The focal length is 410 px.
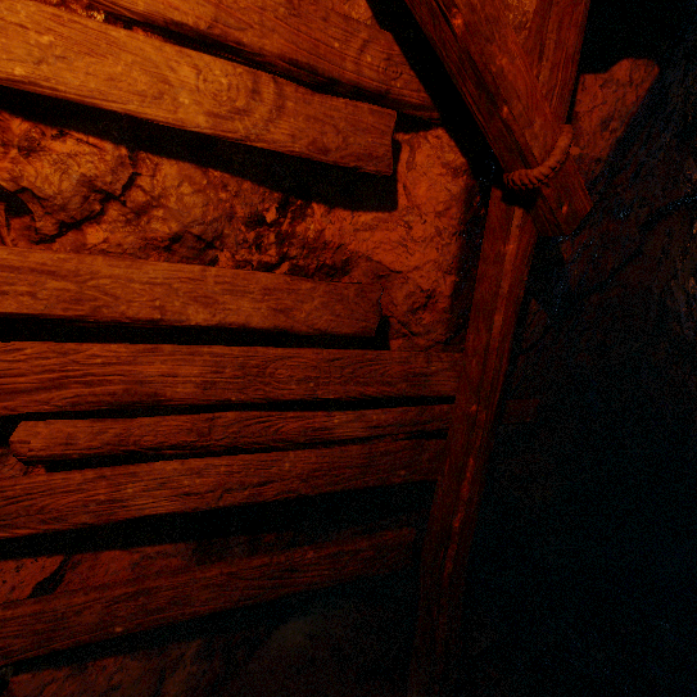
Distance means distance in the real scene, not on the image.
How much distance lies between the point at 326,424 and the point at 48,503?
1.10 metres

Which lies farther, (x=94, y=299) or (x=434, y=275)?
(x=434, y=275)

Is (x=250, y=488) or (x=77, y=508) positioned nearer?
(x=77, y=508)

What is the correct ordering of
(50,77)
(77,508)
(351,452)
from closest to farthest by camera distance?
(50,77), (77,508), (351,452)

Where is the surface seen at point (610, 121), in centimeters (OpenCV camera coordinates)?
(141, -122, 222)

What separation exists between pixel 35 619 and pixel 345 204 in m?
2.16

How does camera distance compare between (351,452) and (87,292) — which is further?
(351,452)

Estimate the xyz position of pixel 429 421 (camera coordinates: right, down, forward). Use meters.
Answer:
(0.43, 0.39, 2.17)

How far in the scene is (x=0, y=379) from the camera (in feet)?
4.56

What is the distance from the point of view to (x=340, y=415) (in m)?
1.95

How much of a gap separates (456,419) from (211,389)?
119 centimetres

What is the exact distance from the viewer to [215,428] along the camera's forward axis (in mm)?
1718

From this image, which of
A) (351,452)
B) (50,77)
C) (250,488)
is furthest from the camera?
(351,452)

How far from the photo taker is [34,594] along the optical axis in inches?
70.3

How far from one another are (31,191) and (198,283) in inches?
24.9

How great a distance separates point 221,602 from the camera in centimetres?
188

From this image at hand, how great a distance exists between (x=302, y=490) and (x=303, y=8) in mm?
1951

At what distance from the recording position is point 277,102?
1.54 metres

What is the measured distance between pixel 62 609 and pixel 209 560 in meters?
0.79

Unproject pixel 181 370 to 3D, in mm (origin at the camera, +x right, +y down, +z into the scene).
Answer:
(-650, 88, 1612)

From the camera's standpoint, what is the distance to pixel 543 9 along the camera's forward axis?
1666mm

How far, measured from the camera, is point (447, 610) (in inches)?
82.8

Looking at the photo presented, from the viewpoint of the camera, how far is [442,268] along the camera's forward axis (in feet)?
7.14
